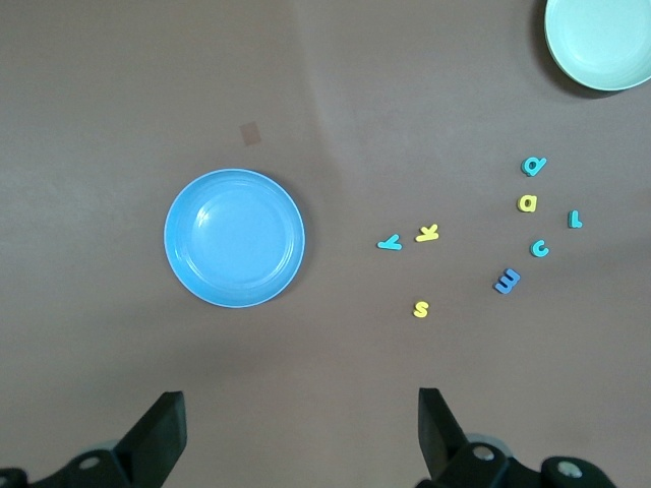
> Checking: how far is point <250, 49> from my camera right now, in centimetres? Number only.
55.0
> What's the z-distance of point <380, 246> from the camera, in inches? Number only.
23.2
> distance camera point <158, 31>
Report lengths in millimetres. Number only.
543
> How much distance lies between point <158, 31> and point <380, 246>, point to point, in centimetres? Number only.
43.7
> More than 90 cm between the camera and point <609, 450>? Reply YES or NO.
NO
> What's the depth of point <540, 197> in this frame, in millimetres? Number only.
589
